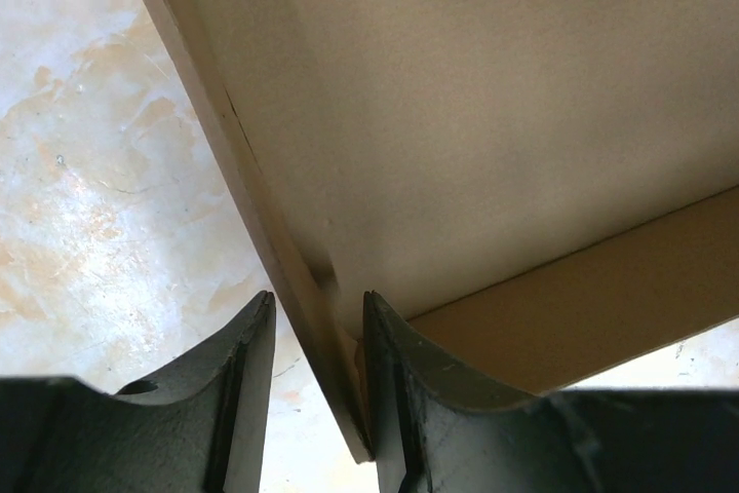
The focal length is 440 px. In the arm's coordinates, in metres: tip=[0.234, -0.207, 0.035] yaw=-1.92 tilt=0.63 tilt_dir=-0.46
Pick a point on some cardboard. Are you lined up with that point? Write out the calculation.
Cardboard: pixel (457, 141)
Spot straight below the gripper: (318, 304)
Error right in the picture: about 0.048 m
Error up in the picture: about 0.054 m
Picture right, in the arm's axes = (cos(yaw), sin(yaw)) = (cos(-1.92), sin(-1.92)) = (-0.342, -0.940)
Picture up, in the arm's axes = (-sin(yaw), cos(yaw)) = (0.940, -0.342)
Move = error right * picture right + error up * picture up = 0.048 * (-0.342, -0.940) + 0.054 * (0.940, -0.342) = (0.034, -0.064) m
Goal = tip + move = (0.234, -0.207) + (0.034, -0.064) = (0.268, -0.271) m
Distance to move = sqrt(0.034^2 + (-0.064)^2) = 0.072 m
Lined up (within 0.02 m)? 0.072 >= 0.02, so no
